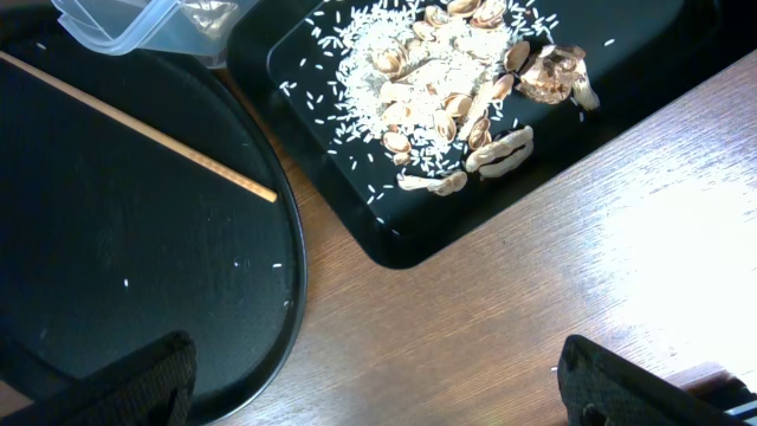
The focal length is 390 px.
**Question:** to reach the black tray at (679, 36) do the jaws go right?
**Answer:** Yes.

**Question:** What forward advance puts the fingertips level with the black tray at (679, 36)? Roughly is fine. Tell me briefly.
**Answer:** 0.19 meters or so.

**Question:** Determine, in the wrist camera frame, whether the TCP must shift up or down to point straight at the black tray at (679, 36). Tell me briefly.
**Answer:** Up, in the camera frame.

